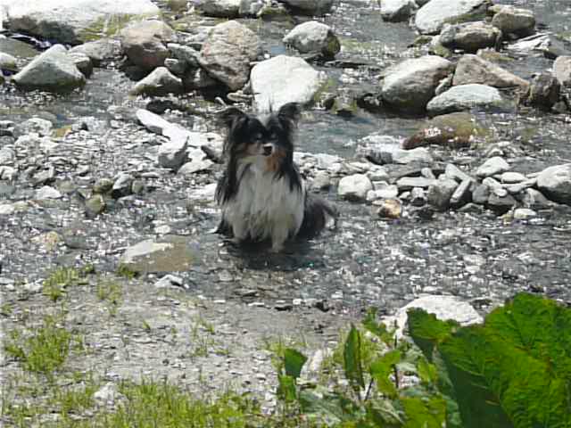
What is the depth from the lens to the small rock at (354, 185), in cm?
581.5
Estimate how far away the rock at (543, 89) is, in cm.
718.8
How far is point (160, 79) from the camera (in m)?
5.761
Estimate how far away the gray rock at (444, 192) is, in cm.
570.4
